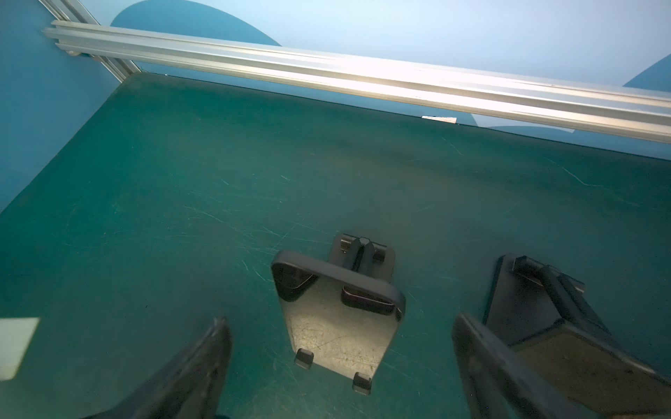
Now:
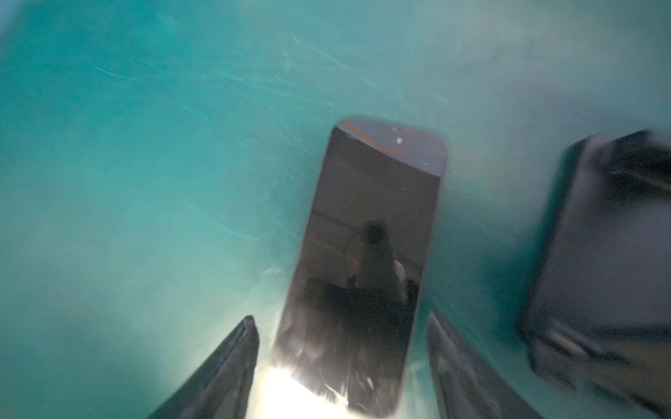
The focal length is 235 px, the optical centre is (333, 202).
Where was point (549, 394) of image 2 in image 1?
[323, 393]
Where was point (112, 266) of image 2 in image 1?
[58, 383]
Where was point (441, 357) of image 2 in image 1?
on the gripper
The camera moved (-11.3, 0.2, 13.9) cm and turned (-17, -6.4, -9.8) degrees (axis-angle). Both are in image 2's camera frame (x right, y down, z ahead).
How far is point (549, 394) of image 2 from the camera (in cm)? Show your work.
Match in image 1: (323, 393)
Lens distortion: small, but non-square pixels can throw off triangulation
Depth ≈ 11.8 cm
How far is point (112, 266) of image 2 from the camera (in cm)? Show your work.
Match in image 1: (58, 383)
Lens distortion: small, but non-square pixels can throw off triangulation
Depth ≈ 16.5 cm
